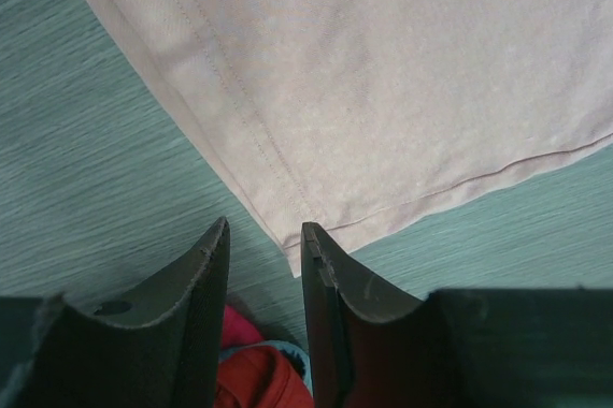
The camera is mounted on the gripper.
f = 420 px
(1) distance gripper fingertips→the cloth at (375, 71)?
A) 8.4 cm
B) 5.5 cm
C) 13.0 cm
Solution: A
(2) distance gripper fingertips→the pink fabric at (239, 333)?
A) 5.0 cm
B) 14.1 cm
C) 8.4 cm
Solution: B
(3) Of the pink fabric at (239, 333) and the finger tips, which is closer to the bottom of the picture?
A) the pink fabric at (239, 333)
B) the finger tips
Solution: A
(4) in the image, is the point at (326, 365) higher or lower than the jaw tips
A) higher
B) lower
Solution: B
